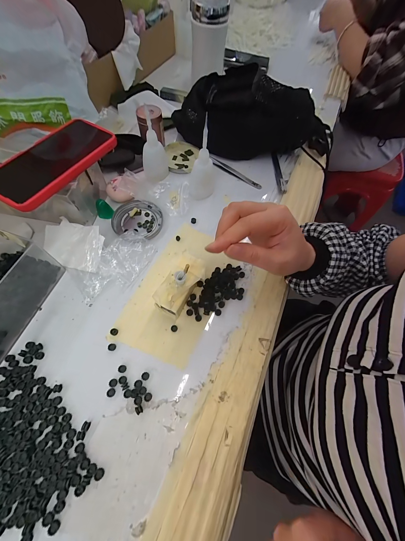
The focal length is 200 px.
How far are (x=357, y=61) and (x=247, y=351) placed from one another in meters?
1.017

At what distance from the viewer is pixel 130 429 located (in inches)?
8.74

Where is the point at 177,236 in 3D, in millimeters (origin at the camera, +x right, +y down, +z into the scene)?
(-40, -53, 323)

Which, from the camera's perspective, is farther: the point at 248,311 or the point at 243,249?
the point at 248,311

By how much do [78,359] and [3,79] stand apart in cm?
43.5

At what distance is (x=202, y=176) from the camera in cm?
32.5

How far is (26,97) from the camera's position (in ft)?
1.104

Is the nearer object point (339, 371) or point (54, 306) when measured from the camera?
point (339, 371)

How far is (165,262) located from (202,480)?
0.250 metres

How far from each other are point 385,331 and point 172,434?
241 millimetres

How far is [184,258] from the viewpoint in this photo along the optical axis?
276mm

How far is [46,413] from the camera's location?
22.1 centimetres

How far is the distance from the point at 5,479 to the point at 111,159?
0.447m

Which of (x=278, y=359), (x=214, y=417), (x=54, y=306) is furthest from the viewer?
(x=278, y=359)

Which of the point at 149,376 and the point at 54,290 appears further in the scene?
the point at 54,290

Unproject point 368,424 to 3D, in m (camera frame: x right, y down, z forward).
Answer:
(0.137, 0.126, 0.167)

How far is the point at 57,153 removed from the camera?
46.1 cm

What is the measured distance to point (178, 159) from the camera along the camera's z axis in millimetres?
405

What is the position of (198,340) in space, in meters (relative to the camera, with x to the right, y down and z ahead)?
(-0.006, 0.091, 0.265)

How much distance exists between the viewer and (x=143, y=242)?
310 mm

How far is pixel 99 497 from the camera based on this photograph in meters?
0.198

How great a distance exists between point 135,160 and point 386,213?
182.8 cm

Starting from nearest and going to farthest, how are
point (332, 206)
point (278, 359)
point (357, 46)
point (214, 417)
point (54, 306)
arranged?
point (214, 417) → point (54, 306) → point (278, 359) → point (357, 46) → point (332, 206)
